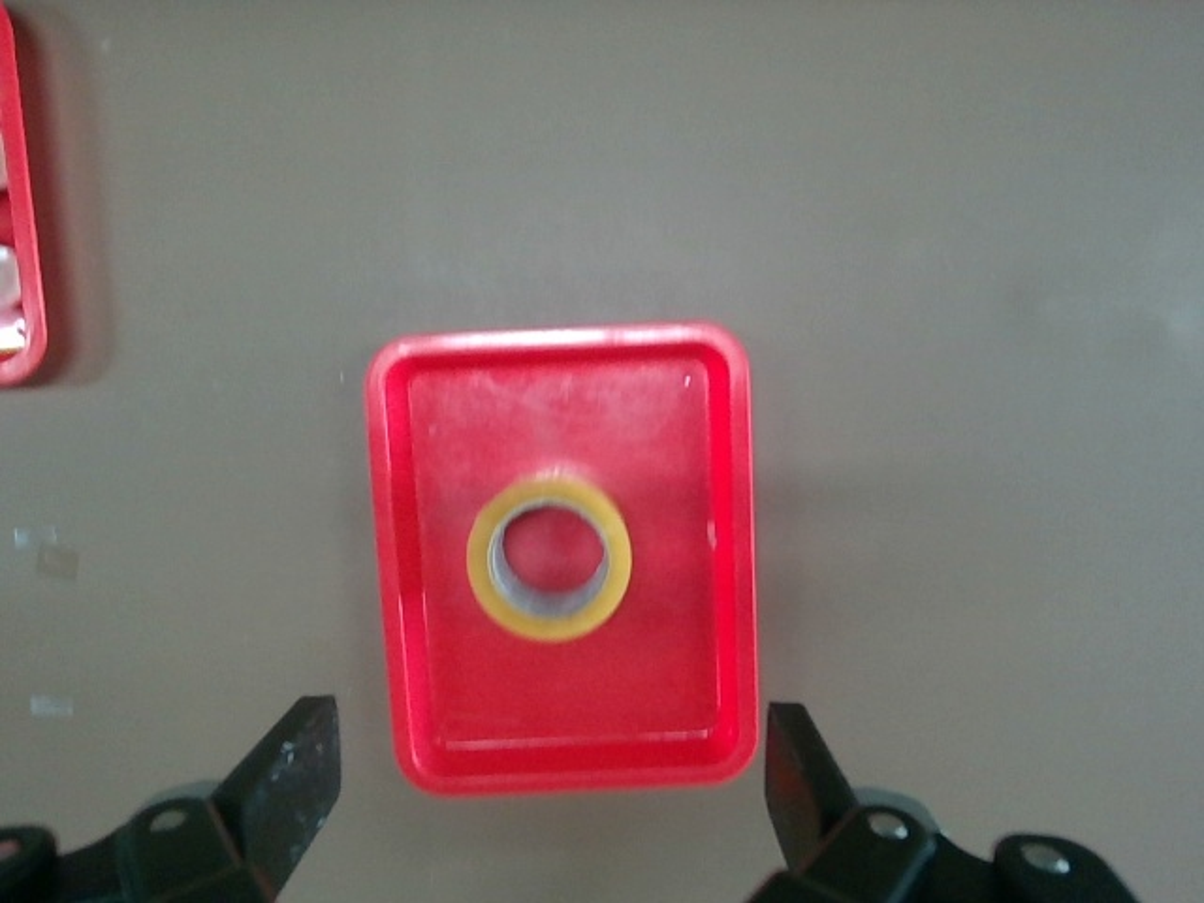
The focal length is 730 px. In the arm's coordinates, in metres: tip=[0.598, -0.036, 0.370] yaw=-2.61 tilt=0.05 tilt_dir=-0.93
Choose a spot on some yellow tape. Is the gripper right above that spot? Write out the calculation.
Yellow tape: pixel (557, 490)
Spot straight below the gripper: (589, 511)
Gap right in the image ~ -0.021 m
Gap up in the image ~ 0.014 m
Image right, in the arm's axes = (cos(yaw), sin(yaw)) = (cos(-2.61), sin(-2.61)) = (-0.862, -0.507)
Image up, in the arm's axes = (-sin(yaw), cos(yaw)) = (0.507, -0.862)
Move = gap right * image right + gap up * image up = -0.021 * (-0.862, -0.507) + 0.014 * (0.507, -0.862) = (0.025, -0.001) m
Goal = tip + move = (0.598, -0.036) + (0.025, -0.001) = (0.623, -0.037) m
Length of the move = sqrt(0.025**2 + (-0.001)**2) = 0.025 m
Lined up (within 0.02 m)? 0.025 >= 0.02, so no
